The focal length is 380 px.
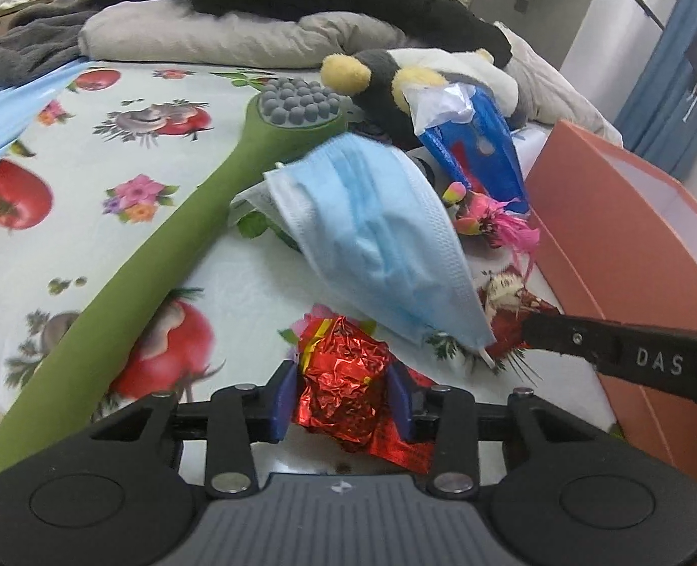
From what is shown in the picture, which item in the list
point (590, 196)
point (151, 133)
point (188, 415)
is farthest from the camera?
point (151, 133)

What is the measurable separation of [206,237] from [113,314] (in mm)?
84

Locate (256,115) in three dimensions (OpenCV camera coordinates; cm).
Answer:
(-8.2, -15.0, 30.9)

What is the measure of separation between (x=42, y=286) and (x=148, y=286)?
82mm

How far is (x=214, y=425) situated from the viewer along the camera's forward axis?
80 mm

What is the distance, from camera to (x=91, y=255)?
0.204 metres

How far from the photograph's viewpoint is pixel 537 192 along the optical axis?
32.8 cm

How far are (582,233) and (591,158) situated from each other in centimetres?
6.6

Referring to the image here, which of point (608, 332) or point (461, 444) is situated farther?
point (608, 332)

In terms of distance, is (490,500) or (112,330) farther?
(112,330)

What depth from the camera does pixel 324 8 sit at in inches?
19.59

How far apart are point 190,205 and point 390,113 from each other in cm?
25.8

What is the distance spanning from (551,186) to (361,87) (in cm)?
21.8

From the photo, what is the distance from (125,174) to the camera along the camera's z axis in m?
0.262

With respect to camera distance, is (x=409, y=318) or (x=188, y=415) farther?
(x=409, y=318)

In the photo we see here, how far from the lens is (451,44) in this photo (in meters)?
0.504

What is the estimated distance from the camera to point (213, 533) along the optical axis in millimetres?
46

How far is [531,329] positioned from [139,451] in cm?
16.4

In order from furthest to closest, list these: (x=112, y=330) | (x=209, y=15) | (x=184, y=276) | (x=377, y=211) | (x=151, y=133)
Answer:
(x=209, y=15), (x=151, y=133), (x=184, y=276), (x=377, y=211), (x=112, y=330)

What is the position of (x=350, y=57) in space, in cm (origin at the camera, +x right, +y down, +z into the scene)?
(0.2, -24.3, 35.7)

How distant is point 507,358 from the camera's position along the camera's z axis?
0.240 metres

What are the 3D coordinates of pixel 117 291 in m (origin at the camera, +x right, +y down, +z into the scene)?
(-0.118, 0.004, 0.168)

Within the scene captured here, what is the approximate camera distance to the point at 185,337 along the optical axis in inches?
7.47
